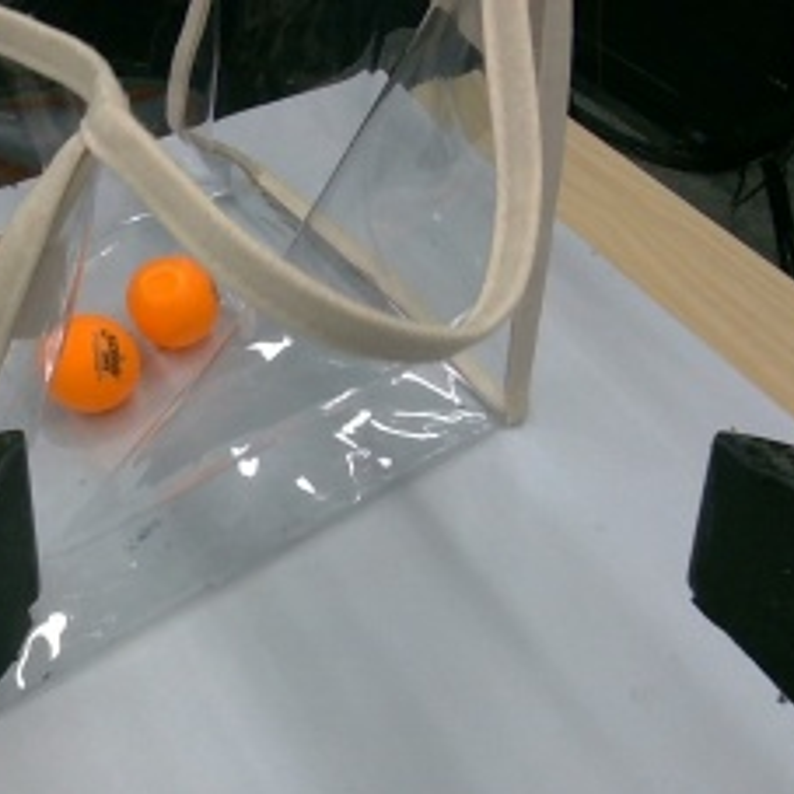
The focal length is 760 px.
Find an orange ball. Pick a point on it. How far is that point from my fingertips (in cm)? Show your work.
Where the fingertips would meet: at (359, 463), depth ≈ 11.2 cm
Orange ball: at (169, 292), depth ≈ 32.9 cm
Forward = object depth − fingertip depth = 32.9 − 11.2 = 21.7 cm
Right of the fingertips ≈ -6.5 cm
Down from the fingertips ≈ -6.1 cm
Straight-line distance = √(forward² + right² + down²) = √(21.7² + (-6.5)² + (-6.1)²) = 23.5 cm
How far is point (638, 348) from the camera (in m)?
0.35
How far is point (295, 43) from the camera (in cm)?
39.1
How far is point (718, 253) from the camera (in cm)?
42.0
